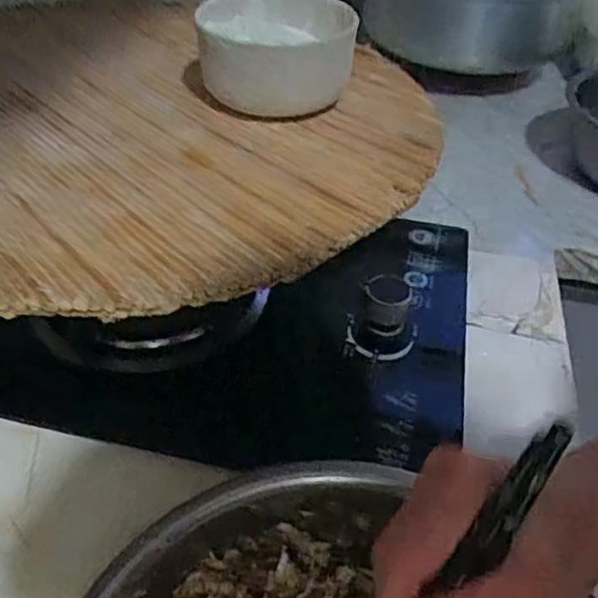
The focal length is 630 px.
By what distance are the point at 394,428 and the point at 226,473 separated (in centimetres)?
13.0

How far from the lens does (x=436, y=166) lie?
39.2 cm

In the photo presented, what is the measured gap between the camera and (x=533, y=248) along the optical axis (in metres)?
0.66

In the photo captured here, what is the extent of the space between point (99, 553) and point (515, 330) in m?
0.38

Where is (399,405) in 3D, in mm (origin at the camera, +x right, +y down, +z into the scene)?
(77, 81, 487)

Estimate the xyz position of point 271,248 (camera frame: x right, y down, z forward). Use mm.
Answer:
(-14, -25, 320)

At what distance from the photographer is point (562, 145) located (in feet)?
2.56

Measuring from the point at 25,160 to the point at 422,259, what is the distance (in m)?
0.37

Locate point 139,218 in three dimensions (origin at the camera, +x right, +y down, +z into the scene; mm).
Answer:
(-85, -43, 337)

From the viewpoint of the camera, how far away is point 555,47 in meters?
0.88

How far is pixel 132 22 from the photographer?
0.56 metres

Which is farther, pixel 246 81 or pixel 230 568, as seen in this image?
pixel 246 81

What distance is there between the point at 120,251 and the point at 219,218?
0.05 meters

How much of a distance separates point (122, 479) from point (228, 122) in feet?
0.83

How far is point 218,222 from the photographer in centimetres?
33.3

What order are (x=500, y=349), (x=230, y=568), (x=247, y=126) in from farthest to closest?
(x=500, y=349)
(x=247, y=126)
(x=230, y=568)

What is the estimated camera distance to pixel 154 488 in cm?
42.5

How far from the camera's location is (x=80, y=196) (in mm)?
350

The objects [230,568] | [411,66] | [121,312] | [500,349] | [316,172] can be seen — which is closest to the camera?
[121,312]

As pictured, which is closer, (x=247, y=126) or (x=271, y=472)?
(x=271, y=472)

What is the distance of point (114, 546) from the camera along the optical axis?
1.310ft

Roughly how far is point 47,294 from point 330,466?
180 mm
